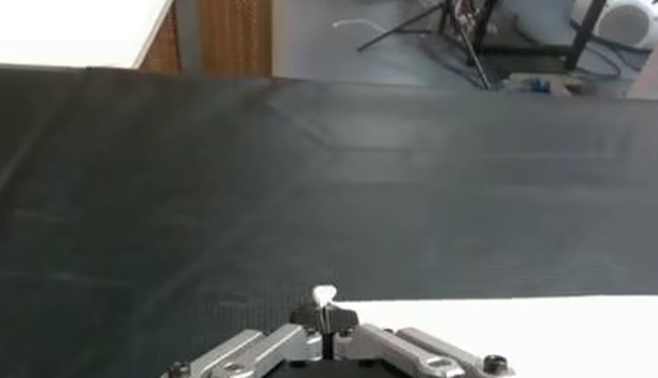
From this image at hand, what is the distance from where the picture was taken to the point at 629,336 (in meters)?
0.232

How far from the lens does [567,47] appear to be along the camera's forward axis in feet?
7.652

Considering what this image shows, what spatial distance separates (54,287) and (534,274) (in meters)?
0.243

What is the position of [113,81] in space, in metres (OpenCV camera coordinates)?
(-0.163, -0.081, 0.353)

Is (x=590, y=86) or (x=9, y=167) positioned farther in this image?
(x=590, y=86)

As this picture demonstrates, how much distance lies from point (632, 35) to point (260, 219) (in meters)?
2.768

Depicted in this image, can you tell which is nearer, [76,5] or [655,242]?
[655,242]

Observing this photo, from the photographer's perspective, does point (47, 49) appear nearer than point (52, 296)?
No

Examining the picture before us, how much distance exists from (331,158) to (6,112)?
22.5cm

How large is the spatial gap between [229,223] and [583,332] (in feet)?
0.609

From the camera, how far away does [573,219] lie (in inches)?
11.49

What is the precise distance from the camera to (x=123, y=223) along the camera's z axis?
9.91 inches

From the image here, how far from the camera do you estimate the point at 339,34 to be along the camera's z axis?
7.754 feet

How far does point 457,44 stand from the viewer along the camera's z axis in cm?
236.1

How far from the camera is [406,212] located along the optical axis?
0.922 feet

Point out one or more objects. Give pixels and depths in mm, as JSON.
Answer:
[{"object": "shirt", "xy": [593, 370], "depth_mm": 217}]

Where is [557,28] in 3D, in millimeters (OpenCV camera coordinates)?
(1239, -873, 2670)

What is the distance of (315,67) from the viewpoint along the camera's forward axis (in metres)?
2.093
